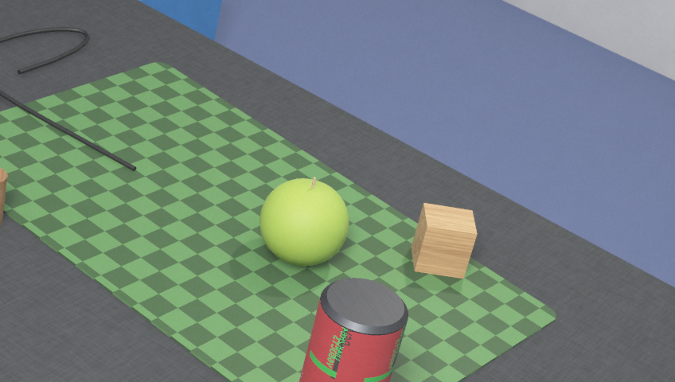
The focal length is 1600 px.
At what distance from the camera does the block at pixel (443, 240) appear?
(a) 262 centimetres
(b) 485 centimetres
(c) 142 centimetres
(c) 142 centimetres
how far away is the spot at (330, 364) from the block at pixel (443, 240)
(a) 19 centimetres
(b) 44 centimetres
(c) 29 centimetres
(d) 67 centimetres
(c) 29 centimetres
camera to the spot at (380, 376) distance pls
(a) 117 centimetres
(b) 170 centimetres
(c) 55 centimetres
(d) 80 centimetres
(a) 117 centimetres
Which of the spot at (330, 364) and the spot at (492, 203) is at the front, depth-wise?
(a) the spot at (492, 203)
(b) the spot at (330, 364)
(b) the spot at (330, 364)
